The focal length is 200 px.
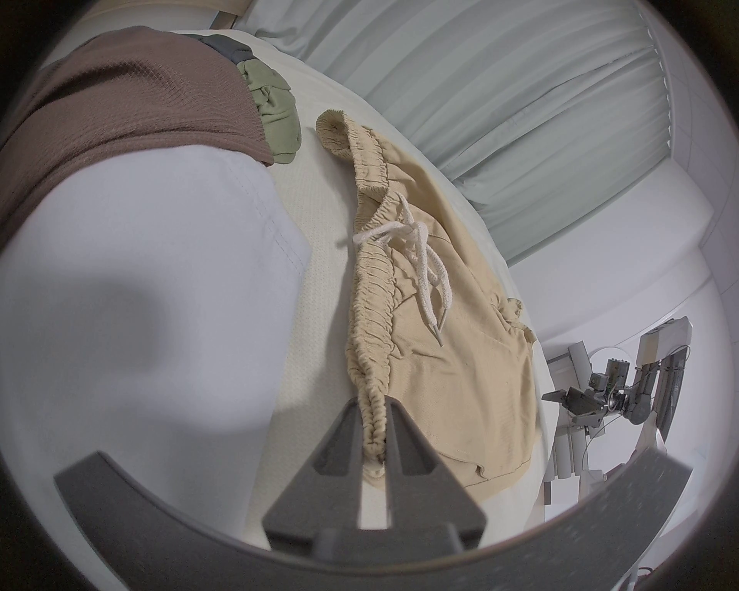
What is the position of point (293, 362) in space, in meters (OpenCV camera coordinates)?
(-0.034, 0.030, 0.083)

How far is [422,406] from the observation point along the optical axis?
0.103 meters

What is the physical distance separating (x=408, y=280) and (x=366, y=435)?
10.5 cm

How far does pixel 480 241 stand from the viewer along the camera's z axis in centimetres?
64.0

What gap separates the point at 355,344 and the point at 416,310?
0.202 feet

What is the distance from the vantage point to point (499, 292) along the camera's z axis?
253mm

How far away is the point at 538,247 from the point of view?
1.612m

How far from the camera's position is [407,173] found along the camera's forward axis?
16.2 cm

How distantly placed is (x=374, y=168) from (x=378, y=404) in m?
0.172

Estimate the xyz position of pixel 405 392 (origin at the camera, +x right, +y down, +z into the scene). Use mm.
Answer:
(20, 53, 103)

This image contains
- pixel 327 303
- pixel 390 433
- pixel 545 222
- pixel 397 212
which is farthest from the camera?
pixel 545 222

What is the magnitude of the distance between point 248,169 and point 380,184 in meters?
0.109

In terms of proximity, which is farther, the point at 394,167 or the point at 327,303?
the point at 394,167

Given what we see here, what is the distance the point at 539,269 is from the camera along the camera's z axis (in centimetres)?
164.4

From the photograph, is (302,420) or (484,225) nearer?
(302,420)

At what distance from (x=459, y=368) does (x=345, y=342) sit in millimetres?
104

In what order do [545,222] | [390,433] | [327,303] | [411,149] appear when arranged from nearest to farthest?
[390,433], [327,303], [411,149], [545,222]

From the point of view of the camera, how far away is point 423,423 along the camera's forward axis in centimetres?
9.8

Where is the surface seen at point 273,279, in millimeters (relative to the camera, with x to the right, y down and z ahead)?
(-40, -7, 78)

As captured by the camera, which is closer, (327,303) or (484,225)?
(327,303)

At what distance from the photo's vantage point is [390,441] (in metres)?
0.060

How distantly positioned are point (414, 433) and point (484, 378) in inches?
5.74

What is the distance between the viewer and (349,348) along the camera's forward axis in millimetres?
100
